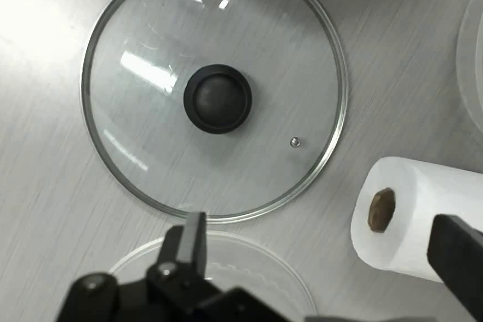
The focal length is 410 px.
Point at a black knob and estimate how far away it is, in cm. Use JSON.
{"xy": [218, 90], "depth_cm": 34.1}
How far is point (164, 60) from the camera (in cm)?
37.8
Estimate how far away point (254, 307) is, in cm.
9.3
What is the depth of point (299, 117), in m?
0.403
